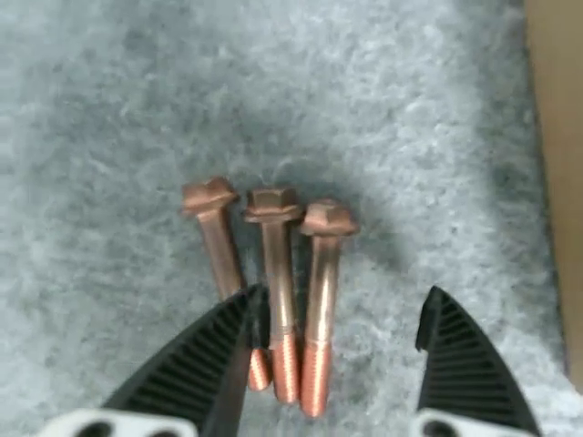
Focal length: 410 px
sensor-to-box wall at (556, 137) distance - 0.114 m.
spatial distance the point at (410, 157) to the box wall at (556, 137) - 0.040 m.
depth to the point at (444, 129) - 0.130 m.
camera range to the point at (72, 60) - 0.143 m.
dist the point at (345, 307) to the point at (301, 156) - 0.054 m.
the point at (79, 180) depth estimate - 0.147 m.
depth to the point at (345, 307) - 0.141 m.
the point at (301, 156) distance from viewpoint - 0.137 m.
